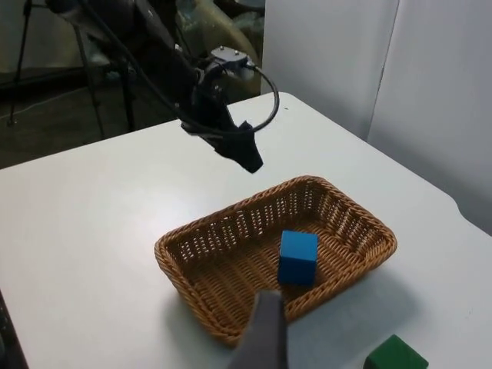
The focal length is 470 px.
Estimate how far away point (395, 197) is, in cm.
83.5
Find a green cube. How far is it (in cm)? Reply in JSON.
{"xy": [393, 354], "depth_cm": 53.2}
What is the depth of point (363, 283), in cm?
67.7
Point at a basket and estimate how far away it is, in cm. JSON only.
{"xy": [217, 259], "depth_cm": 68.6}
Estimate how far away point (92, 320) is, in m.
0.605
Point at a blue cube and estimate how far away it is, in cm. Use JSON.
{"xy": [297, 246], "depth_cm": 63.6}
